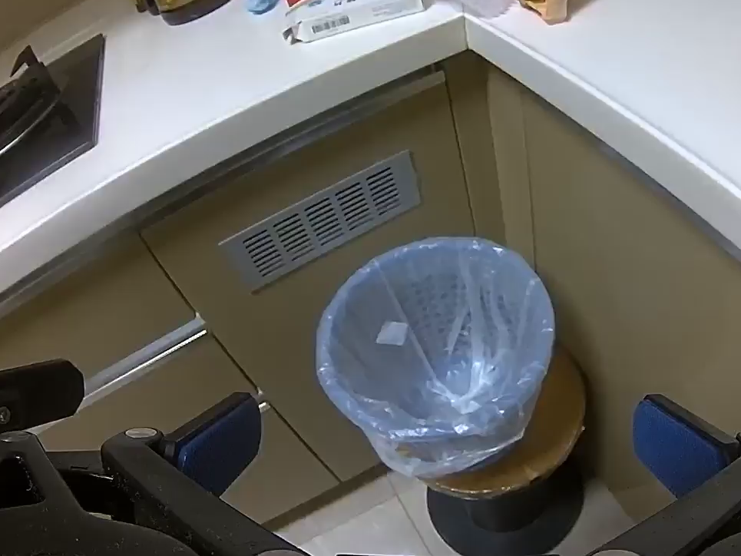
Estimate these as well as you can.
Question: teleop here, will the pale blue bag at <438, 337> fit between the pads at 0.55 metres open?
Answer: Yes.

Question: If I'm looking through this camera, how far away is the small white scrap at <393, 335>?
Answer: 69.2 centimetres.

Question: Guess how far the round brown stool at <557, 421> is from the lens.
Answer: 69.1 centimetres.

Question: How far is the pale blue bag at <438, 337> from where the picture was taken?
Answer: 72.6 centimetres.

